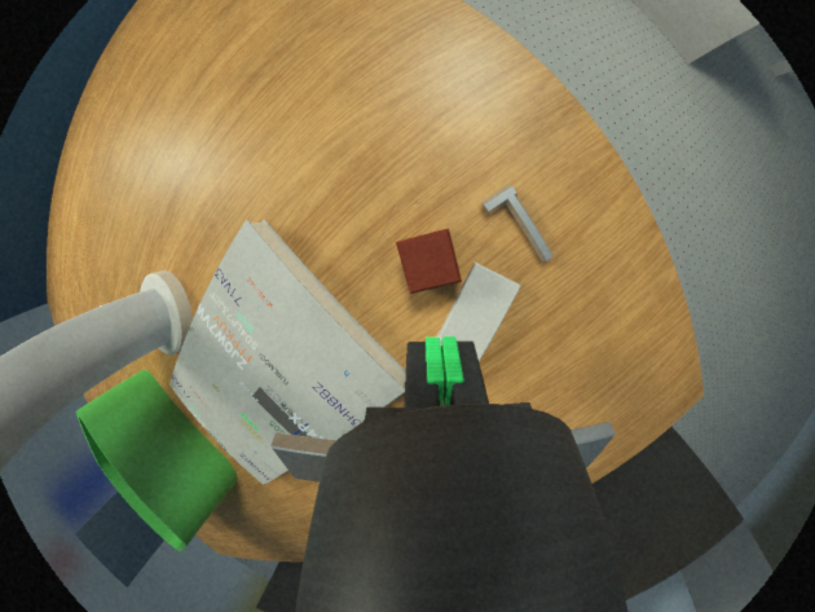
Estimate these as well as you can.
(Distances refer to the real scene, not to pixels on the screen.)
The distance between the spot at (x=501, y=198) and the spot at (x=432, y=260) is 5.8 cm.
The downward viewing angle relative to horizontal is 72 deg.
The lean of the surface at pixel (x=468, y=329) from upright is 90 deg.
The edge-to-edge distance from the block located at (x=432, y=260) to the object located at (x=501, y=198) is 2.6 cm.
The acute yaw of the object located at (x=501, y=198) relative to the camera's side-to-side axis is 53 deg.
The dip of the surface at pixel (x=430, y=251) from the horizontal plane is 0 deg.
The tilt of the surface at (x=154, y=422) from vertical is 0 deg.
